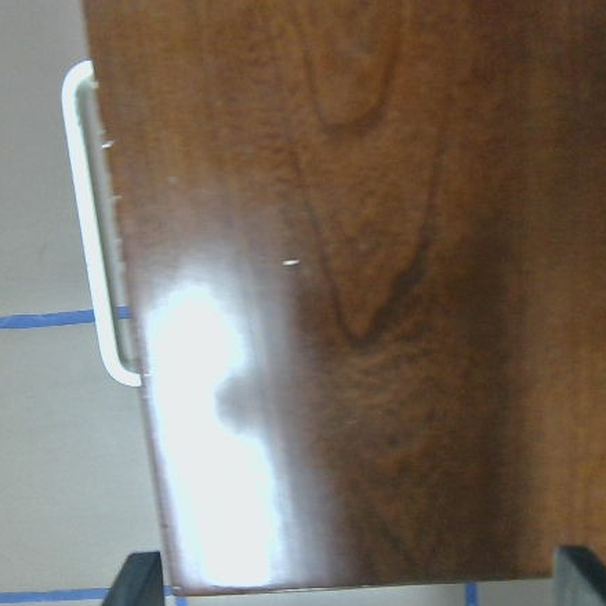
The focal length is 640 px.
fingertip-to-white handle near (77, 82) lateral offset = left: 0.13m
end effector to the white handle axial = 0.18m
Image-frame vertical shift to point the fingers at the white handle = up
